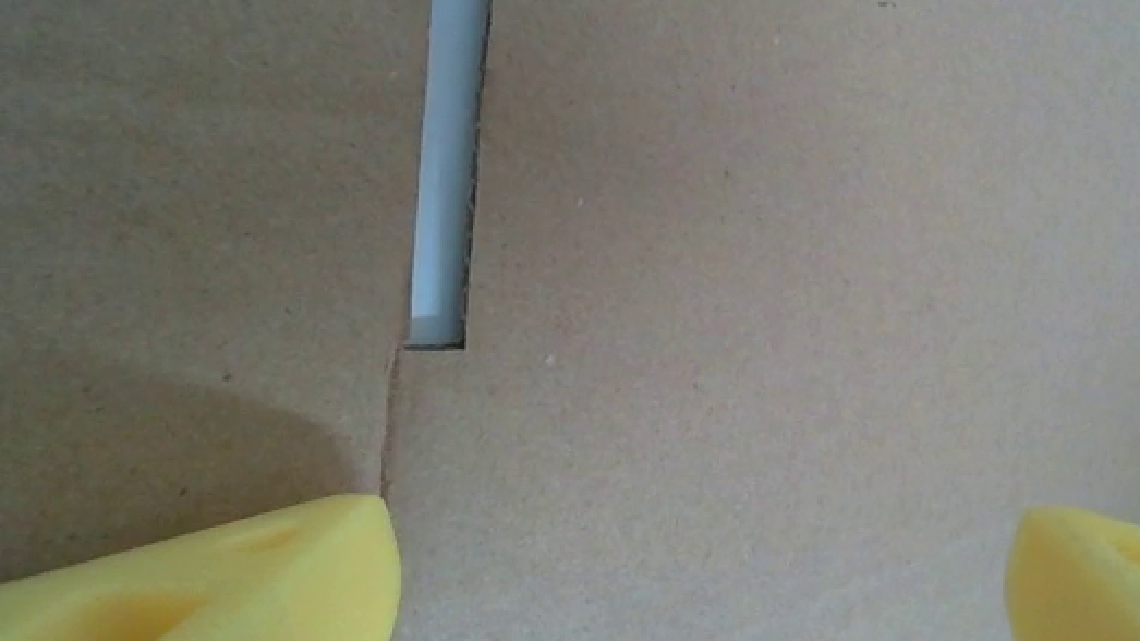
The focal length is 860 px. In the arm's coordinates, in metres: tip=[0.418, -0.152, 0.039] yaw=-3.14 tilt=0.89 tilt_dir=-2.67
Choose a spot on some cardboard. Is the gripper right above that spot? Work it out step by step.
Cardboard: at (827, 197)
Spot straight below the gripper: (547, 477)
Gap right in the picture: about 0.061 m
Gap up in the picture: about 0.035 m
Picture right, in the arm's axes = (cos(yaw), sin(yaw)) = (cos(-3.14), sin(-3.14)) = (-1.000, -0.002)
Picture up, in the arm's axes = (-sin(yaw), cos(yaw)) = (0.002, -1.000)
Move = gap right * picture right + gap up * picture up = 0.061 * (-1.000, -0.002) + 0.035 * (0.002, -1.000) = (-0.061, -0.035) m
Target = tip + move = (0.418, -0.152) + (-0.061, -0.035) = (0.357, -0.187) m
Distance to move = sqrt((-0.061)^2 + (-0.035)^2) = 0.070 m
Lined up (within 0.02 m)? 0.070 >= 0.02, so no
